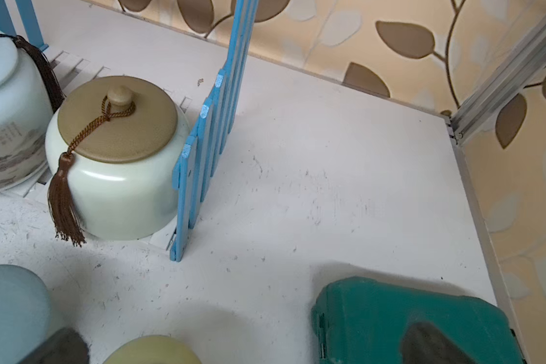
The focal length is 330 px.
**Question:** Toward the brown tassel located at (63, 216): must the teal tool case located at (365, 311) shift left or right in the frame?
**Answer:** left

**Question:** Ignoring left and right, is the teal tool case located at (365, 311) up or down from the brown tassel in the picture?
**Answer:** down

